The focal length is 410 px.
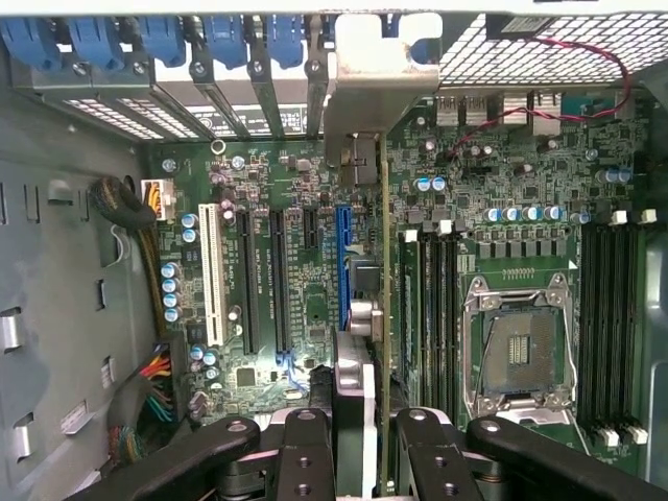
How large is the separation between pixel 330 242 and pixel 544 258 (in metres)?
0.143

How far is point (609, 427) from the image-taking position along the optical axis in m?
0.272

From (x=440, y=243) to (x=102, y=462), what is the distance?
8.48 inches

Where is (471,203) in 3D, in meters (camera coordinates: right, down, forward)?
(0.089, -0.034, 0.264)

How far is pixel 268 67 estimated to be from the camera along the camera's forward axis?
0.144 meters

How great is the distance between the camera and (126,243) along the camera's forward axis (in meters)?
0.213

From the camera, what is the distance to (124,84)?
0.142 meters

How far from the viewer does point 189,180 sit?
0.251 m

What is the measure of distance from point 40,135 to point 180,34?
0.071 m

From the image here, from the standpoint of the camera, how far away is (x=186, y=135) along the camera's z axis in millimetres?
231

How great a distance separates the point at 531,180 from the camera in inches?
10.47

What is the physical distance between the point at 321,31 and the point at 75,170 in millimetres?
122

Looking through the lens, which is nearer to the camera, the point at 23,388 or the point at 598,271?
the point at 23,388

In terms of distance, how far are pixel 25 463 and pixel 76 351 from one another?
46 mm

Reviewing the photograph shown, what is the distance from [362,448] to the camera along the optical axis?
0.384 feet

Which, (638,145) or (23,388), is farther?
(638,145)

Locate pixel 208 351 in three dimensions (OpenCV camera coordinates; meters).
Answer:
(-0.079, 0.061, 0.259)

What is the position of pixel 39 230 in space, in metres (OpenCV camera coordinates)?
(-0.111, -0.010, 0.154)

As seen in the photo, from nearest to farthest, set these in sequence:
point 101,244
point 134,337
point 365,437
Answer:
point 365,437, point 101,244, point 134,337

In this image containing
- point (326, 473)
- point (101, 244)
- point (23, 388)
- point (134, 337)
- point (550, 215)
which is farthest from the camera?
point (550, 215)

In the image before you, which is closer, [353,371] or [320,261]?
[353,371]

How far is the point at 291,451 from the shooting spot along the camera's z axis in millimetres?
88
